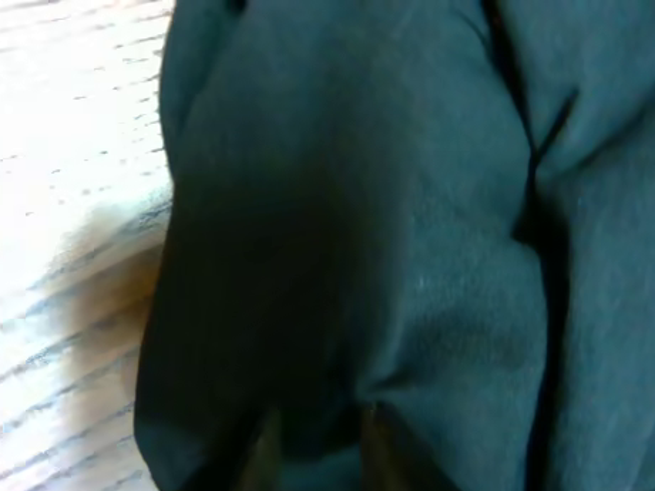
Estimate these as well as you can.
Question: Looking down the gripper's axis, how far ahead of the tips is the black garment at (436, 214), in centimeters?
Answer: ~5.8 cm

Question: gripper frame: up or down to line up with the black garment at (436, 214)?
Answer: up

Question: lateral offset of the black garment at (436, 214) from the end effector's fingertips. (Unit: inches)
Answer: right 1.4 in

